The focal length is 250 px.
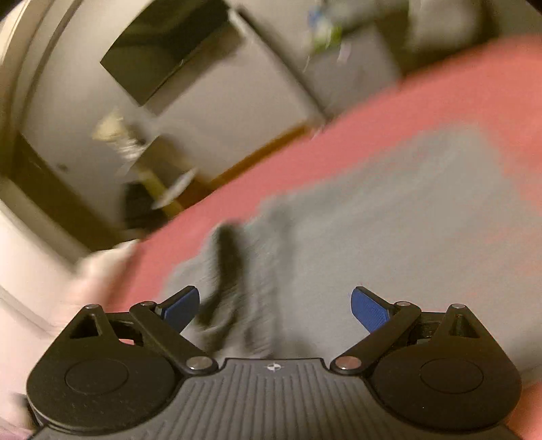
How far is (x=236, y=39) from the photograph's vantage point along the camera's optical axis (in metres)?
1.32

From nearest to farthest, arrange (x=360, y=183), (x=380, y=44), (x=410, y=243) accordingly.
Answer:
(x=410, y=243) < (x=360, y=183) < (x=380, y=44)

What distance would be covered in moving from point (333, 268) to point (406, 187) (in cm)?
10.0

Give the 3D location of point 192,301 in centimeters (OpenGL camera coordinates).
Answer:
(-3.9, -3.5, -11.4)

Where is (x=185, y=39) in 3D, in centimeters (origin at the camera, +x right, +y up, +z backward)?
(-57.5, 122.5, -122.7)

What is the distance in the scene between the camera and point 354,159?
0.32 m

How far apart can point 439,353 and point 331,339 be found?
12.0cm

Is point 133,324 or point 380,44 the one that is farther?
point 380,44

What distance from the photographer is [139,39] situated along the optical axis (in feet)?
3.84

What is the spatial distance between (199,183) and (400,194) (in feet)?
6.32

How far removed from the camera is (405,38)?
3.023 feet

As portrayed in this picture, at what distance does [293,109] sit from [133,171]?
1.45m

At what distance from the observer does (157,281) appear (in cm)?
46.5

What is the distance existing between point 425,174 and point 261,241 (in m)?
0.18

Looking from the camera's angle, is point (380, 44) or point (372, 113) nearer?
point (372, 113)

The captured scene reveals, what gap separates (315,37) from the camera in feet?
3.89

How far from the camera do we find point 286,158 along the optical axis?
44.4 centimetres

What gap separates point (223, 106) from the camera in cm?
166.3

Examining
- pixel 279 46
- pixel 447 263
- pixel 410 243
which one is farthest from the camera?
pixel 279 46

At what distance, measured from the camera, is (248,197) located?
43.5cm

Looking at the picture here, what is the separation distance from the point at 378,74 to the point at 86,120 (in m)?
2.25

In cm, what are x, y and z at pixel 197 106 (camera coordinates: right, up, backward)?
(-56.0, 89.6, -165.4)

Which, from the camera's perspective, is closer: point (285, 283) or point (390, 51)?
point (285, 283)
